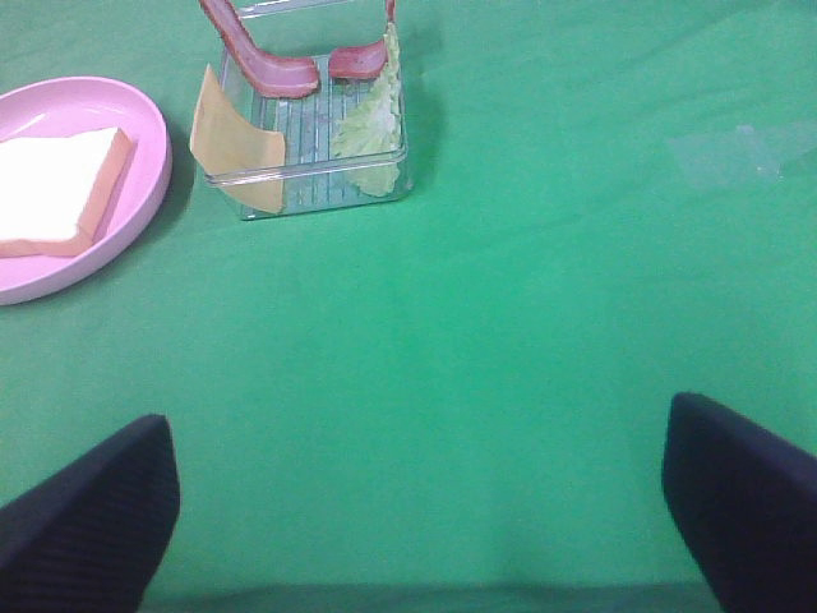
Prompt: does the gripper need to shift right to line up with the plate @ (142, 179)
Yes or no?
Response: No.

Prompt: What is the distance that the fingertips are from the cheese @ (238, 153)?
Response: About 364 mm straight-line.

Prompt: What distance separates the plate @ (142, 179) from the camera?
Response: The plate @ (142, 179) sits about 472 mm away.

